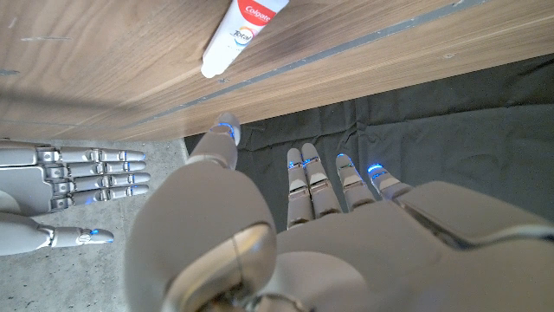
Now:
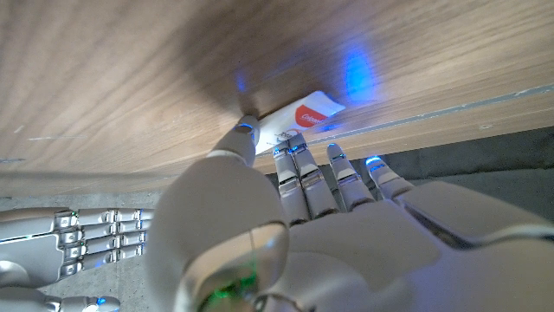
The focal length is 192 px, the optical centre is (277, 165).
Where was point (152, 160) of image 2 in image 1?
[138, 85]
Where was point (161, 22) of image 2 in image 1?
out of view
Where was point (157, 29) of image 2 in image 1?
out of view
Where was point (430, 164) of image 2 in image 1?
[408, 107]
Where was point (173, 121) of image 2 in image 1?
[148, 22]
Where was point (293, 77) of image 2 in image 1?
out of view
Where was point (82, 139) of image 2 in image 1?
[69, 44]
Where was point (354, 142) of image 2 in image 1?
[327, 72]
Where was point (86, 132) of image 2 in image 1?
[71, 32]
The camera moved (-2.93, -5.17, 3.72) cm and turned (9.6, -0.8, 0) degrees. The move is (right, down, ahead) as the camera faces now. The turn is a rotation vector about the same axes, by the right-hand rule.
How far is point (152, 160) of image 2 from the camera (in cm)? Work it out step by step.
In image 1: (138, 85)
Lens distortion: small, but non-square pixels can throw off triangulation
Estimated depth ≈ 25.2 cm
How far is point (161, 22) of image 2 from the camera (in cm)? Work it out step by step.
In image 1: out of view, so can't triangulate
Estimated depth ≈ 6.4 cm
